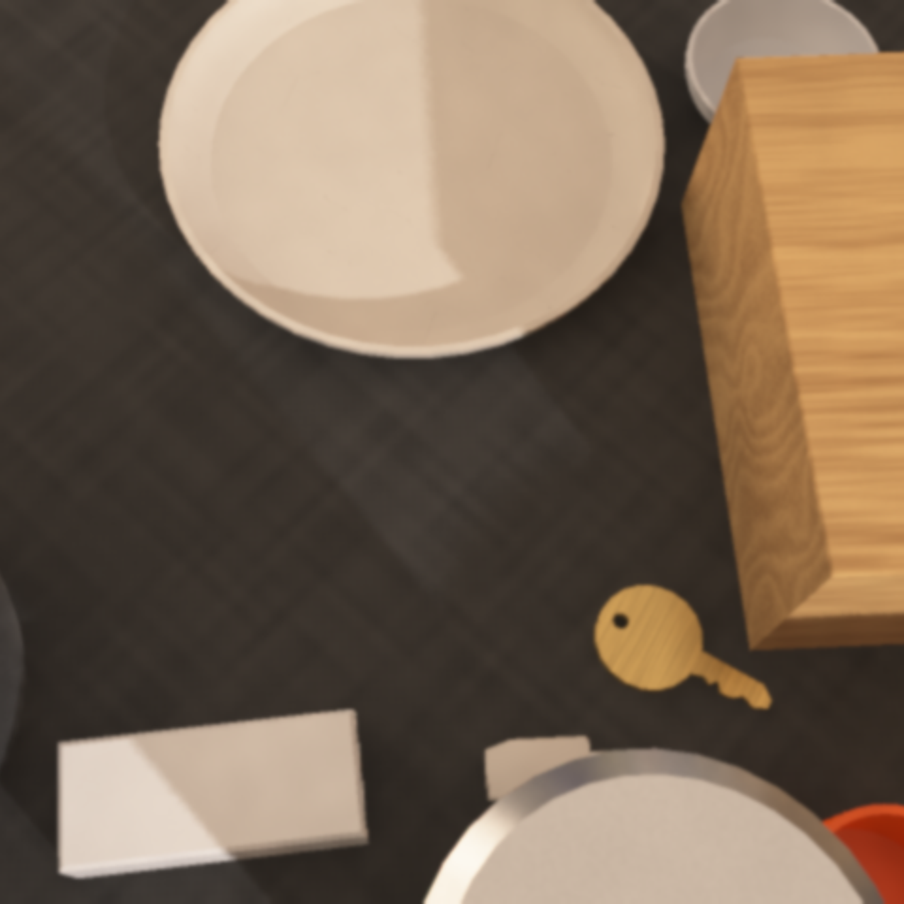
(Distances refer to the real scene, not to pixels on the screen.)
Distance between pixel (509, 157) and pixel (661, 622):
5.4 in
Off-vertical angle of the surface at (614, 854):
90 degrees
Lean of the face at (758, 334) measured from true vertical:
0 degrees
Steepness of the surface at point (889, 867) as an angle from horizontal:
0 degrees
